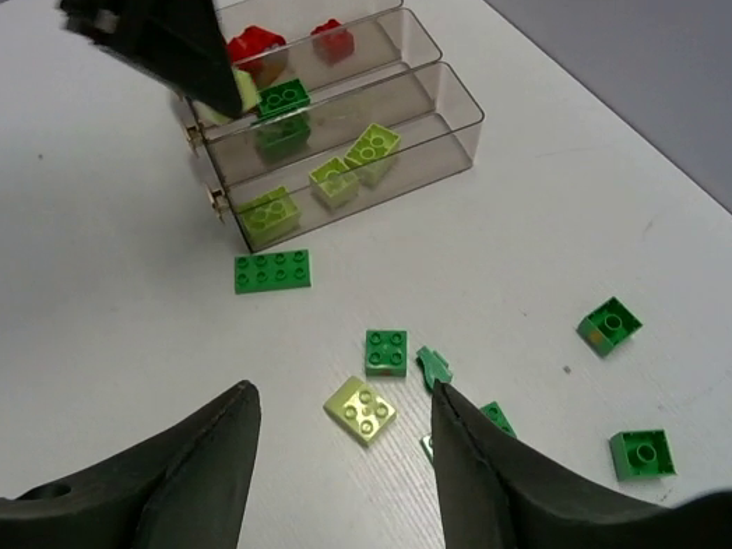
Question: In a swap of the green square brick at x=641, y=457 and the small dark green brick at x=285, y=270, is the small dark green brick at x=285, y=270's trip across the image toward the left or right?
Answer: right

Question: After a horizontal mirror of the image, is the small dark green brick at x=285, y=270 found to the left or right of the green square brick at x=641, y=457?
Answer: right

Question: Rejecting the object shown lower in the frame, which of the green square brick at x=641, y=457 or the small dark green brick at x=285, y=270 would be chosen?
Answer: the small dark green brick

